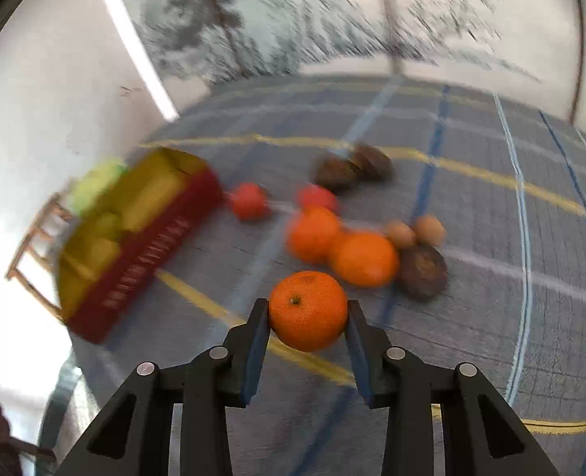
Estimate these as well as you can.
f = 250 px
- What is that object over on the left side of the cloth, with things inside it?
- It is an open box with dark reddish-brown sides.
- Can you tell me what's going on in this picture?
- A black gripper is holding a round orange fruit above a surface covered with a dark striped cloth. More fruit-like items in orange, red and brown are scattered on the cloth behind it. A box with some things inside sits off to the left, and the background is blurry.
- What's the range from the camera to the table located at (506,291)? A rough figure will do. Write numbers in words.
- twelve centimetres
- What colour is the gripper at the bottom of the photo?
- The gripper is black.
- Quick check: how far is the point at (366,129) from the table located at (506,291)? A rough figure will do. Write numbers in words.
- twenty-five centimetres
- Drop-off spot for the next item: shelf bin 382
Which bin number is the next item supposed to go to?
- Bin 382.
